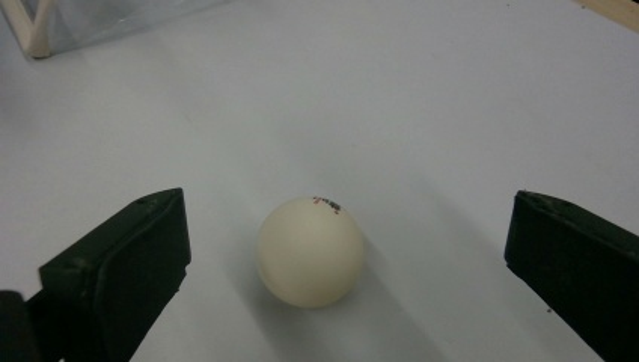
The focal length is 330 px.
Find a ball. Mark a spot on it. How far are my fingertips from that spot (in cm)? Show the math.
Where the fingertips would meet: pixel (344, 199), depth ≈ 11.2 cm
Ball: pixel (312, 251), depth ≈ 10.5 cm
Ahead = object depth - fingertip depth = 10.5 - 11.2 = -0.7 cm
Right of the fingertips ≈ -1.1 cm
Down from the fingertips ≈ 1.6 cm
Straight-line distance = √(ahead² + right² + down²) = √((-0.7)² + (-1.1)² + 1.6²) = 2.1 cm
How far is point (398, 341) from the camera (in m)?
0.123
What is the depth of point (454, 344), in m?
0.124
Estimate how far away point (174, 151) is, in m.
0.165
